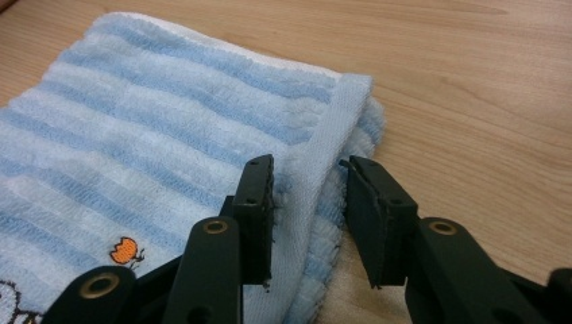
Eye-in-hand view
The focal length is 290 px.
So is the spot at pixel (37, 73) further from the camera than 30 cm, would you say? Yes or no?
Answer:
no
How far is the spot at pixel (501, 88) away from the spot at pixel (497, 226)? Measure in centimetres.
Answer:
6.5
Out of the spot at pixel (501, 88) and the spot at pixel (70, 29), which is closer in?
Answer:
spot at pixel (501, 88)
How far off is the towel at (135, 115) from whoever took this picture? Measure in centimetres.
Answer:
12.1
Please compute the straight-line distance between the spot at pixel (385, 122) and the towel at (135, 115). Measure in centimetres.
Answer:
10.5
